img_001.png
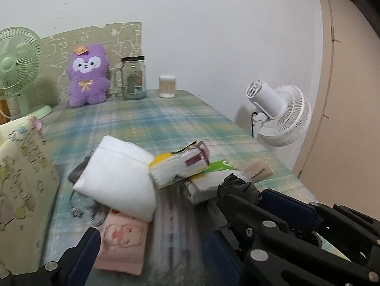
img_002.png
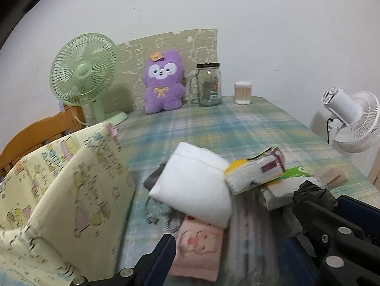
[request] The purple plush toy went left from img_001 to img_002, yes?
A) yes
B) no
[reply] B
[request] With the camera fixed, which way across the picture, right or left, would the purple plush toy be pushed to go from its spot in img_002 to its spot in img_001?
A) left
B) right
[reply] A
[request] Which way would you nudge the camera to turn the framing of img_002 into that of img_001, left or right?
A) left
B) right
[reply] B
